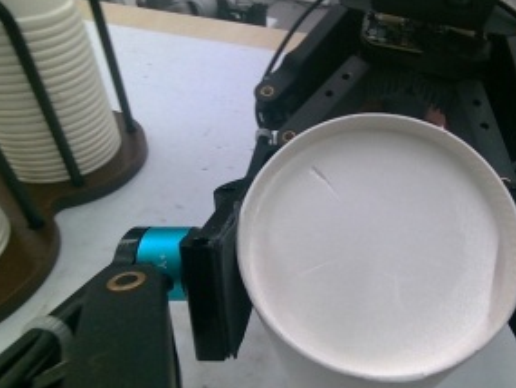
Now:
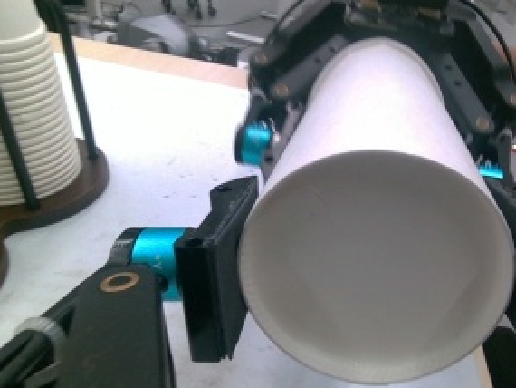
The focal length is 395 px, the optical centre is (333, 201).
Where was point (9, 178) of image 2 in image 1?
[54, 156]
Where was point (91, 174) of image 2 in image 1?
[130, 148]
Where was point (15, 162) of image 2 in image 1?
[57, 140]
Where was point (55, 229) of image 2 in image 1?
[100, 205]
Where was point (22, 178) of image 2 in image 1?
[65, 155]
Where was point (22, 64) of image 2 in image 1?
[56, 39]
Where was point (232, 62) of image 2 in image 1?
[261, 21]
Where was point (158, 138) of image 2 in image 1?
[193, 108]
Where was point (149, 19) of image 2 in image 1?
out of view
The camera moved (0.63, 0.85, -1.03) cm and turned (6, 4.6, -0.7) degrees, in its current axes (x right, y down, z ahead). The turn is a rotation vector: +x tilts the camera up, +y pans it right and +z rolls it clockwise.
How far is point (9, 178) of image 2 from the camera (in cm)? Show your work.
In image 1: (54, 156)
Lens distortion: small
Corrected for the turn = (54, 156) rotated by (-6, -4.6, 0.7) degrees = (6, 192)
Disparity in y = 192 − 178 = 14 px
Pixels from centre = 192 − 201 = -9 px
Depth = (focal length × move down − pixels from centre × move ahead) ÷ disparity = (395 × 0.85 − (-9) × (-1.03)) ÷ 14 = (335.75 − 9.27) ÷ 14 = 326.48 ÷ 14 = 23.3 cm
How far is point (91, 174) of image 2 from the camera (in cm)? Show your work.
In image 1: (130, 148)
Lens distortion: small
Corrected for the turn = (130, 148) rotated by (-6, -4.6, 0.7) degrees = (91, 185)
Disparity in y = 185 − 174 = 11 px
Pixels from centre = 185 − 201 = -16 px
Depth = (focal length × move down − pixels from centre × move ahead) ÷ disparity = (395 × 0.85 − (-16) × (-1.03)) ÷ 11 = (335.75 − 16.48) ÷ 11 = 319.27 ÷ 11 = 29.0 cm
